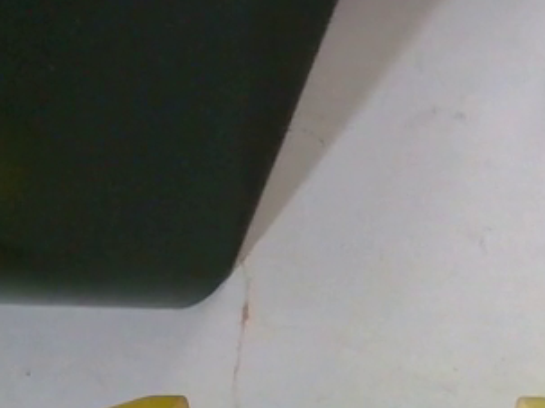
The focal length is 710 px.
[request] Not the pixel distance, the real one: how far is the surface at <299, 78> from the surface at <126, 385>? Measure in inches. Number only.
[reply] 2.5
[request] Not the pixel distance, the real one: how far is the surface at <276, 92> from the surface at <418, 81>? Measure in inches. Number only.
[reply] 0.9
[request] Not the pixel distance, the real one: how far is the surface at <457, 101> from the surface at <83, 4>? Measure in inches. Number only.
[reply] 2.2
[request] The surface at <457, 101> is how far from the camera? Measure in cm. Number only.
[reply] 10.6
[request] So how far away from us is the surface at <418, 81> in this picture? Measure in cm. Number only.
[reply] 11.0
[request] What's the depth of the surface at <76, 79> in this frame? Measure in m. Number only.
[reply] 0.083
